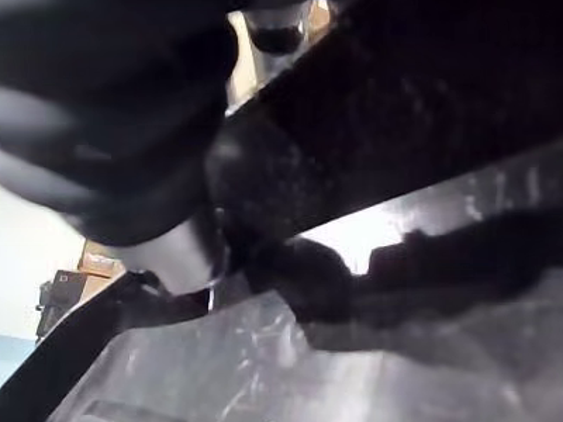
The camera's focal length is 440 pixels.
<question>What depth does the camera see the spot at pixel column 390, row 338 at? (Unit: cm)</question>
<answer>I'd estimate 8.3 centimetres.</answer>
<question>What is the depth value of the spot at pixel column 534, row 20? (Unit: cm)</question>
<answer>Close to 7.5 centimetres.</answer>
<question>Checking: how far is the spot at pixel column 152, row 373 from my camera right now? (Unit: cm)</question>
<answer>It's 12.5 centimetres away.</answer>
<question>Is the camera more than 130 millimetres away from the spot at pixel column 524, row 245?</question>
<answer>no</answer>
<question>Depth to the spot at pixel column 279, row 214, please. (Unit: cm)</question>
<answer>The depth is 11.1 centimetres.</answer>
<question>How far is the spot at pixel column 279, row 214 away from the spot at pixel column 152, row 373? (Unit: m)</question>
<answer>That's roughly 0.058 metres.</answer>
